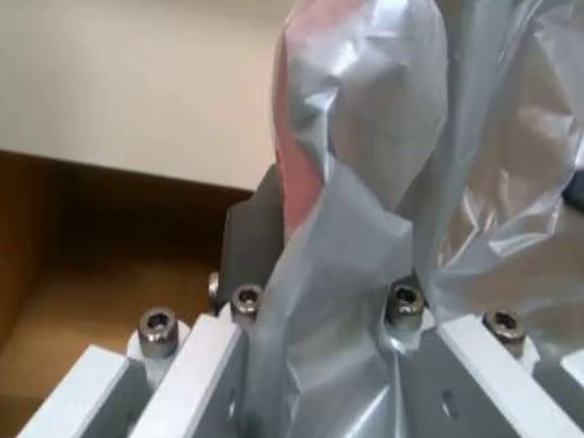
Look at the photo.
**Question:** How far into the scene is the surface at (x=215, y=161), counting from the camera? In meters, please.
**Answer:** That's 0.343 meters.

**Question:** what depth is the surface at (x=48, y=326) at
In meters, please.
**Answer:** It's 0.492 meters away.

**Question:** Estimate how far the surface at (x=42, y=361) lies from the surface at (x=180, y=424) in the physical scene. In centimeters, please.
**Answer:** Around 47.1 centimeters.

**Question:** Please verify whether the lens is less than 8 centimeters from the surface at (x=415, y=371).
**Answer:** No

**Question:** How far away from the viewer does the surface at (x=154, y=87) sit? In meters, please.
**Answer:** It's about 0.315 meters away.

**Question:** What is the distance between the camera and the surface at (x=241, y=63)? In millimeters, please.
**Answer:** Approximately 316 millimeters.

